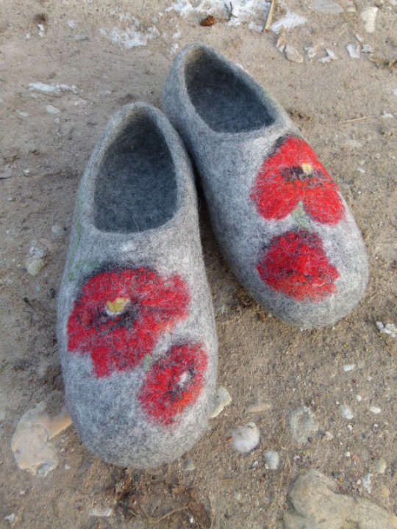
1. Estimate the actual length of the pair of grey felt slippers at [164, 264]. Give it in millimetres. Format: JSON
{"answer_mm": 279}
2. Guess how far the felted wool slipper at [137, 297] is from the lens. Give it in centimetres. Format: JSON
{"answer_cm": 41.8}
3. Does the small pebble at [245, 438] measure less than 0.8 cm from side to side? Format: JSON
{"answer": false}
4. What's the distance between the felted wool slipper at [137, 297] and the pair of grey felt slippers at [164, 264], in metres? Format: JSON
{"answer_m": 0.029}
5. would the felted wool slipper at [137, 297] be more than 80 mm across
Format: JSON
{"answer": true}
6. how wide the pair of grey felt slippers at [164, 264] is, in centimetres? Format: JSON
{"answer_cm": 19.9}
